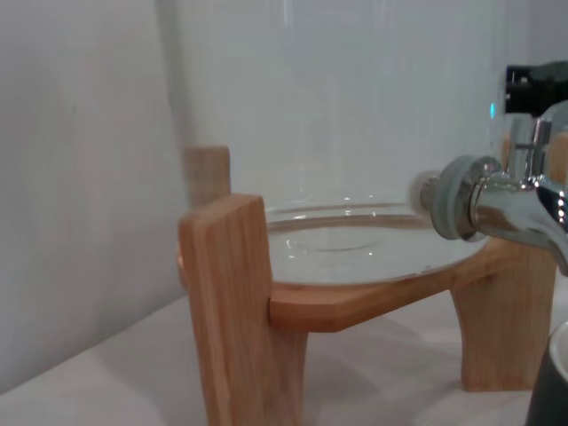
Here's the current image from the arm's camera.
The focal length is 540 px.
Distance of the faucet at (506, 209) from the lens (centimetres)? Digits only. 19
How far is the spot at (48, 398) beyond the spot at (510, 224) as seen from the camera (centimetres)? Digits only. 15
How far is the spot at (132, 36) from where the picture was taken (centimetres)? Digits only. 39
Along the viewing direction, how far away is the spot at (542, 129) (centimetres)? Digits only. 18
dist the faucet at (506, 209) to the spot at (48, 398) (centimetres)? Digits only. 29
